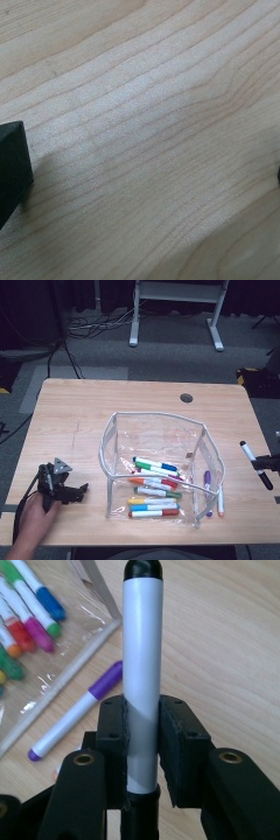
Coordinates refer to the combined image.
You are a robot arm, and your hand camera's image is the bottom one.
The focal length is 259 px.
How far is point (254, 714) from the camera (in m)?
0.238
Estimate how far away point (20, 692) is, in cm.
28.6
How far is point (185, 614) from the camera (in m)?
0.275
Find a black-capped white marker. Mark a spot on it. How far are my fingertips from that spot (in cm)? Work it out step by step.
Where the fingertips would meet: pixel (139, 712), depth ≈ 11.2 cm
Black-capped white marker: pixel (141, 662), depth ≈ 9.8 cm
Forward = object depth - fingertip depth = 9.8 - 11.2 = -1.4 cm
Right of the fingertips ≈ 0.0 cm
Down from the fingertips ≈ -2.0 cm
Distance = √(forward² + right² + down²) = √((-1.4)² + 0.0² + (-2.0)²) = 2.4 cm
